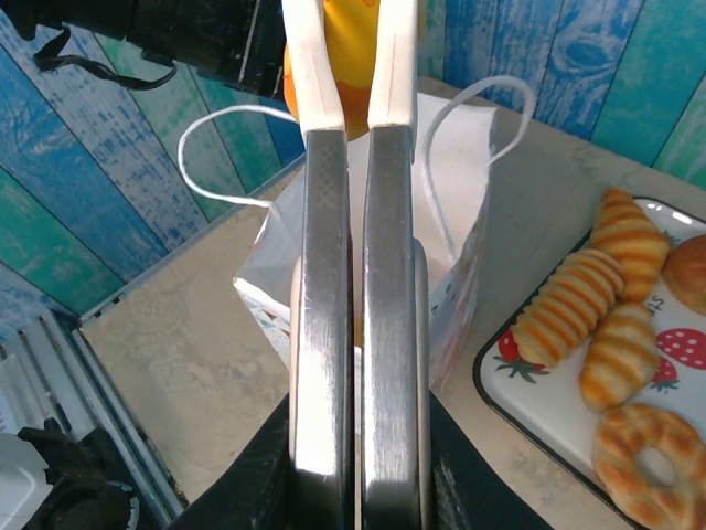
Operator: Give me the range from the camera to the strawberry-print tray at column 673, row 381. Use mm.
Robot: Maybe 434 mm.
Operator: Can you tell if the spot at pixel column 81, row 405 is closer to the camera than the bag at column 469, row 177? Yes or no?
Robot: No
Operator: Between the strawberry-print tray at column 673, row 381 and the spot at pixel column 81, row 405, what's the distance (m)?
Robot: My estimate is 0.666 m.
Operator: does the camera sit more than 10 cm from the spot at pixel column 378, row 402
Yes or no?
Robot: No
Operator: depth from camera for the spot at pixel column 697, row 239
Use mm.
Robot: Somewhere near 481 mm.
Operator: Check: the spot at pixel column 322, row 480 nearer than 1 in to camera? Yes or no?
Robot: No
